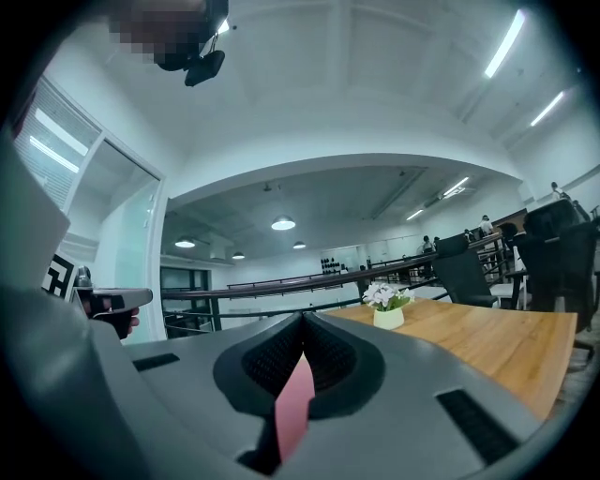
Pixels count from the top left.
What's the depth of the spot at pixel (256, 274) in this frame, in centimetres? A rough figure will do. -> Around 500 cm.
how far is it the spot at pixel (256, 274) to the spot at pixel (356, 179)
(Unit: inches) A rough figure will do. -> They're about 179 in apart.
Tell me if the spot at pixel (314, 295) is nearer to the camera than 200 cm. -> Nope
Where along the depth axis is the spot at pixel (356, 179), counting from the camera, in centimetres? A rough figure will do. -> Maybe 343 cm.
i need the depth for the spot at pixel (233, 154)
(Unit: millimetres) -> The spot at pixel (233, 154) sits about 1550 mm away.
